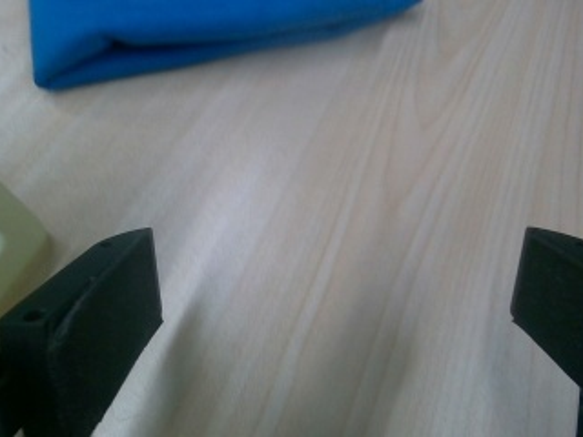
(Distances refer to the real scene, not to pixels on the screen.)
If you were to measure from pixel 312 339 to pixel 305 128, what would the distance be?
0.078 meters

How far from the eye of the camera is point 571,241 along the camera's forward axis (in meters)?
0.080

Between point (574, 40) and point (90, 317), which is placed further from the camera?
point (574, 40)

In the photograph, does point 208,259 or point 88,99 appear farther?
point 88,99

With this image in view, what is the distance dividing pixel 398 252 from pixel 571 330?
6.1 centimetres

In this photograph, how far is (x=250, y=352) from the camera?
0.114 m

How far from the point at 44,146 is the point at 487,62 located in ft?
0.604

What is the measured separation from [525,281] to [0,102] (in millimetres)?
178

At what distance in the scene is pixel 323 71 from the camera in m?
0.164

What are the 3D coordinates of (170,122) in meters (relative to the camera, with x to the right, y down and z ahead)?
(-0.045, -0.036, 0.147)

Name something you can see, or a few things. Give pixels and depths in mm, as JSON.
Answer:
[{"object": "cloth", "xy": [184, 28], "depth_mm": 143}]

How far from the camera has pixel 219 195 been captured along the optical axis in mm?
135

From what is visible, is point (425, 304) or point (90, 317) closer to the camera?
point (90, 317)

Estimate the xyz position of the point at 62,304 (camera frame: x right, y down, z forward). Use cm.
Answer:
(-3.6, 1.3, 6.1)

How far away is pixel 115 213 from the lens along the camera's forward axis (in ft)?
0.423

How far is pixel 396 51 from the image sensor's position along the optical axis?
0.567 ft

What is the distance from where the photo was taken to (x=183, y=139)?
0.472ft

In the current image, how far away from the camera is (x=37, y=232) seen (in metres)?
0.116
